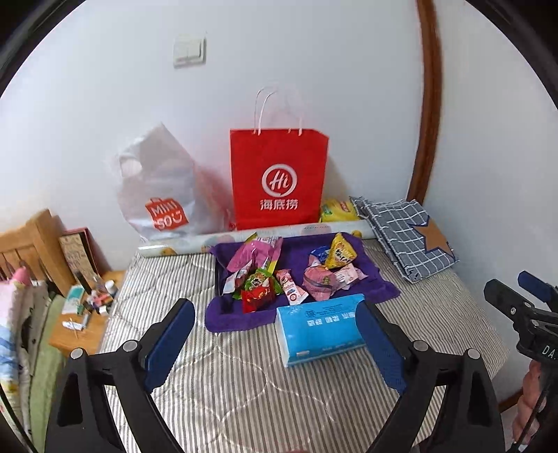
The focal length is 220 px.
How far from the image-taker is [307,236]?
0.53 meters

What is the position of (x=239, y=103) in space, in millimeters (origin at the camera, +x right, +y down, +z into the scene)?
(-97, -371, 481)

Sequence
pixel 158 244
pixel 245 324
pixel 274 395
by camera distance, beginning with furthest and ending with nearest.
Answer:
pixel 158 244, pixel 245 324, pixel 274 395

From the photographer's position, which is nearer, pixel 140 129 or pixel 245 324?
pixel 245 324

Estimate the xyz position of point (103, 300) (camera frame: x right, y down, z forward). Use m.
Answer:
(-0.585, 0.198, 0.535)

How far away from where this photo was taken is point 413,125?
0.58m

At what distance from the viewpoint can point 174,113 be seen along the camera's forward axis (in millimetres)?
457

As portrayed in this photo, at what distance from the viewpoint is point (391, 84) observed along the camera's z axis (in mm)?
487

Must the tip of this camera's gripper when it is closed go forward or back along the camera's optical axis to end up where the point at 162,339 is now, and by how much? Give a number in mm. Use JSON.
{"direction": "back", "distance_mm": 57}

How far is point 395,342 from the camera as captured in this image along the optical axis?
7.0 centimetres

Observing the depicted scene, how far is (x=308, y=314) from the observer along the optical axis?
1.020 ft

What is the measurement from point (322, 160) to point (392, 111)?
0.38m

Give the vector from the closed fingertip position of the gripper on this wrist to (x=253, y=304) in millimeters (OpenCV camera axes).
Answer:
(-38, 72, 225)

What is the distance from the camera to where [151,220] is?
1.529 ft

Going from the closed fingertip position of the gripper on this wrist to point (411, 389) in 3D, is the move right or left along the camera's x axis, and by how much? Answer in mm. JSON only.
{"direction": "right", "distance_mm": 44}

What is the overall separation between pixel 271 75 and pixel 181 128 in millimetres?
285

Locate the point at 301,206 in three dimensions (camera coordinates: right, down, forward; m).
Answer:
(0.067, -0.094, 0.551)

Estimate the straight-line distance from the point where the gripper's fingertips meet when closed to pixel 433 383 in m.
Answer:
0.10

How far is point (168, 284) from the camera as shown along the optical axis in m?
0.42

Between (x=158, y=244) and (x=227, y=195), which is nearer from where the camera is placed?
(x=158, y=244)

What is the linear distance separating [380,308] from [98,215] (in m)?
0.88

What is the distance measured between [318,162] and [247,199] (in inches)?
7.77

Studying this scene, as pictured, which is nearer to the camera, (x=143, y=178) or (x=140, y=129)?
(x=143, y=178)

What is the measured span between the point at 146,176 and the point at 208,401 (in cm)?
41.9

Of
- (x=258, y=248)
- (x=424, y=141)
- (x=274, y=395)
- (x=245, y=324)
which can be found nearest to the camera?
(x=274, y=395)

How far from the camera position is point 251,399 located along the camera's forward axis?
24.8cm

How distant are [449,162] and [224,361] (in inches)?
34.16
